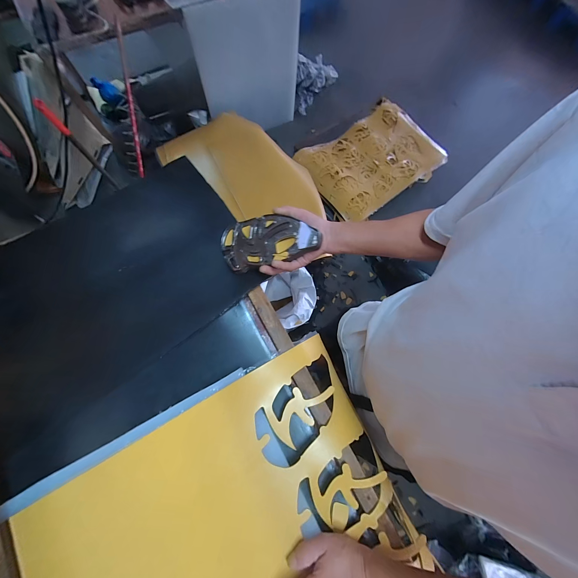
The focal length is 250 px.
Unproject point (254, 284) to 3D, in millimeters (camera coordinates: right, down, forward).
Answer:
(-74, -9, 534)

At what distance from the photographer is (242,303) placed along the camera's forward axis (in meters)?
0.528

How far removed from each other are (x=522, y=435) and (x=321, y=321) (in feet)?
4.088

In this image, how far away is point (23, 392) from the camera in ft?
1.475

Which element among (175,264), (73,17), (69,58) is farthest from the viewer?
(69,58)

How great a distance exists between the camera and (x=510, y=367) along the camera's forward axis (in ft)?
0.633

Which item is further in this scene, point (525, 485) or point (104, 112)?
point (104, 112)

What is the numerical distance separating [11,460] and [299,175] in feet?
4.941

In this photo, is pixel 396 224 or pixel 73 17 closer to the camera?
pixel 396 224

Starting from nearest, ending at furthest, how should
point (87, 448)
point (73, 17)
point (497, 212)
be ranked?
point (497, 212) → point (87, 448) → point (73, 17)

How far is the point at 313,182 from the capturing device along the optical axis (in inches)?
58.75

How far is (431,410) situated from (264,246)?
38.1 cm

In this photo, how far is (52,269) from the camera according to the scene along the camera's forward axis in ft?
1.826

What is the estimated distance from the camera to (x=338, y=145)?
1.650 meters

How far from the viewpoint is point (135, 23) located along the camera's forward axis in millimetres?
1175

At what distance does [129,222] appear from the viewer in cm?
57.7

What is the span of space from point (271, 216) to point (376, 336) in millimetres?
308

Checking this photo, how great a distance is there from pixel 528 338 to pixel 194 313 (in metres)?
0.520

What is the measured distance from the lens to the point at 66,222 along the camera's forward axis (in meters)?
0.598

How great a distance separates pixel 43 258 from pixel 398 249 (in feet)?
2.510

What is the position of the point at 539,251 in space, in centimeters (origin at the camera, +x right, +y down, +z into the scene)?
(19.2, -2.9, 18.8)

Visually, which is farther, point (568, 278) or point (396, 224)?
point (396, 224)

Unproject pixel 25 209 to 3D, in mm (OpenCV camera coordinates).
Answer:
(-816, -248, 762)
